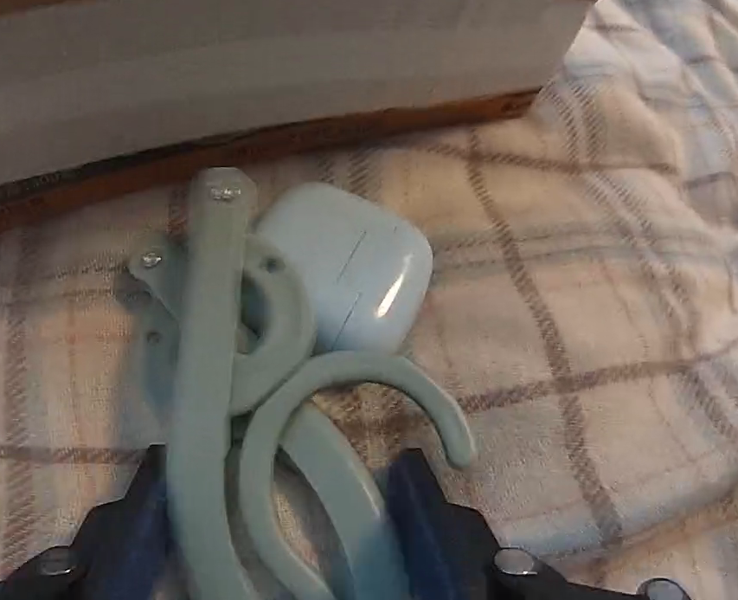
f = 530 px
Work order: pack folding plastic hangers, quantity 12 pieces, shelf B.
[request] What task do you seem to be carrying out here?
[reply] You seem to be gripping or moving a pale green plastic item with a curved hook.
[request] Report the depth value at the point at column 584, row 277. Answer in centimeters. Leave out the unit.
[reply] 14.8
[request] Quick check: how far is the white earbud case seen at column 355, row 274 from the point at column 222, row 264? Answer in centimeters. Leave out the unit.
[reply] 3.1
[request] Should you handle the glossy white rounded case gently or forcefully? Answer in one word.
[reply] Gently
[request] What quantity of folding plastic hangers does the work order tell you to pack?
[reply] 12 pieces
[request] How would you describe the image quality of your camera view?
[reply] The view is somewhat soft and grainy, with dim, uneven indoor lighting.
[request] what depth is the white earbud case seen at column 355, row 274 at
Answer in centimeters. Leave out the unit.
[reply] 12.6
